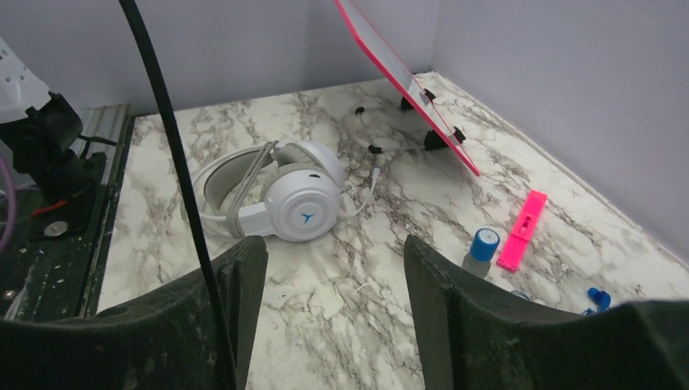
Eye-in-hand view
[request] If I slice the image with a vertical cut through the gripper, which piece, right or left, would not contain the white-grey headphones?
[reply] right
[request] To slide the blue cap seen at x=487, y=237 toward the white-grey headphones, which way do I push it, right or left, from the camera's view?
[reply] left
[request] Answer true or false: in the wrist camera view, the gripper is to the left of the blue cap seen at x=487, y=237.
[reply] true
